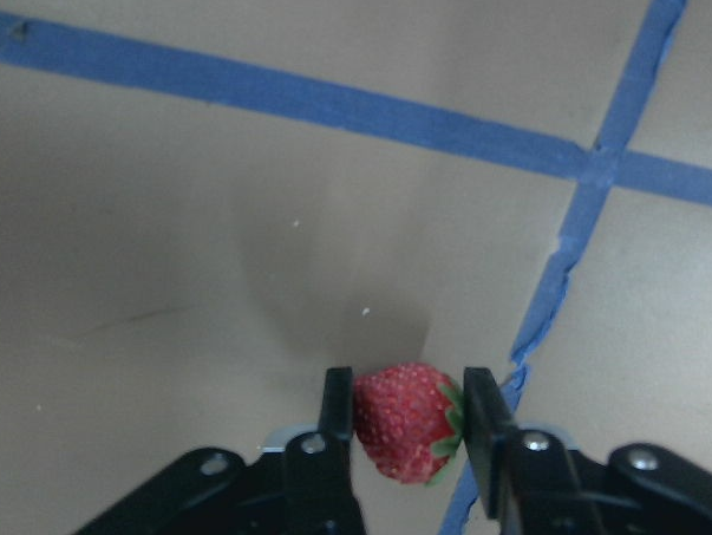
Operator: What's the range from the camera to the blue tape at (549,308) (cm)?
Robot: 16.1cm
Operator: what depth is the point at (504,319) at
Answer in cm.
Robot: 16.0cm
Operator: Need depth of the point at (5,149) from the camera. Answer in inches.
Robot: 4.8in
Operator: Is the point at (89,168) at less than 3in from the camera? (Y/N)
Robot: N
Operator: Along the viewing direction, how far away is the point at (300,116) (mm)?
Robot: 128mm
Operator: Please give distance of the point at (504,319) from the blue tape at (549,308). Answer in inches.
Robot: 0.5in
